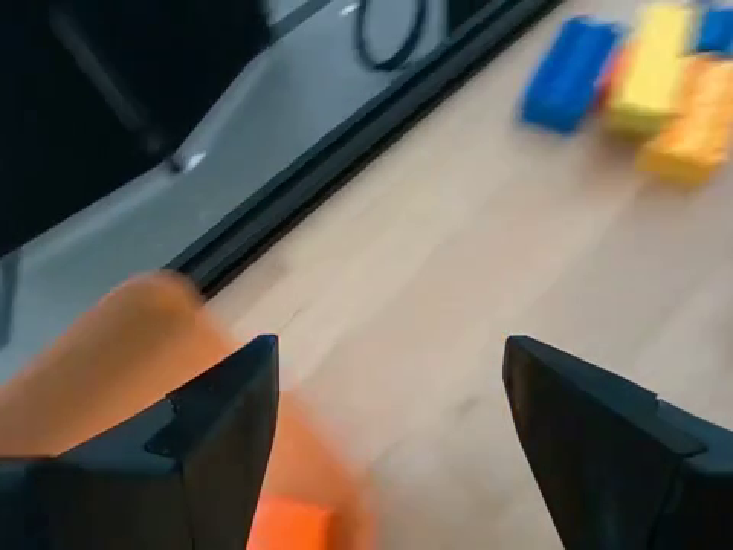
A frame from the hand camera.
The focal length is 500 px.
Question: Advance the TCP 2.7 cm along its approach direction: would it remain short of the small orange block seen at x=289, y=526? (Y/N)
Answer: Y

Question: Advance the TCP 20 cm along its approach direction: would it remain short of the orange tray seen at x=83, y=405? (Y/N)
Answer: N

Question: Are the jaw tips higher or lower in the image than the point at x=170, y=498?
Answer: higher

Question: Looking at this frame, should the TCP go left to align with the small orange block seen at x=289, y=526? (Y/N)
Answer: Y

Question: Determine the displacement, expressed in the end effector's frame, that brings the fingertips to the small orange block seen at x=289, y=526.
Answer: left 3.2 cm / down 10.0 cm / forward 5.1 cm

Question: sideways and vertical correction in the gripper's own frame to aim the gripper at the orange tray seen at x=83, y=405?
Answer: left 12.5 cm / down 6.9 cm

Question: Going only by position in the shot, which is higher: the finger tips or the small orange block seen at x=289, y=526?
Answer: the finger tips

